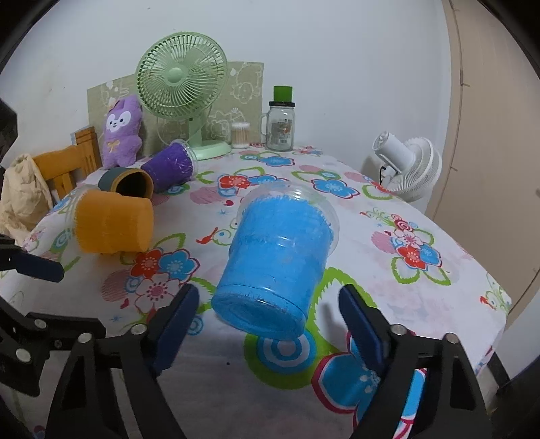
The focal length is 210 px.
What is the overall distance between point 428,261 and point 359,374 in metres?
0.16

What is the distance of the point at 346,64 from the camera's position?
0.55 m

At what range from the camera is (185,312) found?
9.2 cm

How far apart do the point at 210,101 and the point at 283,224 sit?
0.42 m

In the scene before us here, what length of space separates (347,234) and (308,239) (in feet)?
0.41

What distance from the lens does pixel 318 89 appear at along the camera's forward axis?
1.943 ft

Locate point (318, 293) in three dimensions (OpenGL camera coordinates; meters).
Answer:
(0.039, -0.049, -0.153)

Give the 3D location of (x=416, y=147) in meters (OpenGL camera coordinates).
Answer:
(0.566, 0.317, -0.597)

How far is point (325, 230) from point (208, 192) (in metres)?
0.22

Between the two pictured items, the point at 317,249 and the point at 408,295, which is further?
the point at 408,295

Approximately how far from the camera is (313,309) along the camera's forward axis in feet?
0.46

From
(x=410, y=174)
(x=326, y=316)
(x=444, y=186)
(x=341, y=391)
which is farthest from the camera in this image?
(x=444, y=186)

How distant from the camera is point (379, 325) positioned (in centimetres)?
7.3

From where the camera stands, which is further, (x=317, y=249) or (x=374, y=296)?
(x=374, y=296)

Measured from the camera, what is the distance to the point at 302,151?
22.00 inches

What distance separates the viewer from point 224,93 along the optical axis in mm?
536

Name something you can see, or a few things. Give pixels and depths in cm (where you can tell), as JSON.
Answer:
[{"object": "flowered cloth", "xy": [422, 297], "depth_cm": 14.1}, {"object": "green fan", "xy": [182, 78], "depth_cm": 31.8}, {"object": "blue cup", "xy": [277, 260], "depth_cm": 10.3}, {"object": "glass mug jar", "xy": [280, 127]}, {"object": "cotton-swab tub", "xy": [240, 135], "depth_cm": 55.6}]

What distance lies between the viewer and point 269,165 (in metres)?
0.43
